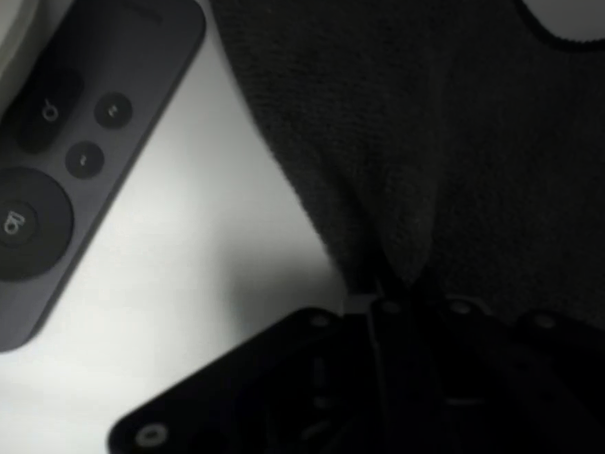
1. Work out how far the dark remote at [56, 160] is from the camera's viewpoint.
17.3 centimetres
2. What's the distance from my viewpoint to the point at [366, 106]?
16.0 centimetres
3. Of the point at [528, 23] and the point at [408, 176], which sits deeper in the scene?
The point at [528, 23]
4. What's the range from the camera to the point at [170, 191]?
17.8 centimetres
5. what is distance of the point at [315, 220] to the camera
17.3 centimetres
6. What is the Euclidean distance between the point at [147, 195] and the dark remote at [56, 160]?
3.2 centimetres
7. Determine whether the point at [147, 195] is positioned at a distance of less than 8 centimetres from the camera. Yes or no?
No
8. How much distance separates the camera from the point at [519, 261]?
17.2 centimetres
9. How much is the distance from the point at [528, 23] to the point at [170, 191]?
14.4 centimetres
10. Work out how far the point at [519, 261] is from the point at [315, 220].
7.0 centimetres
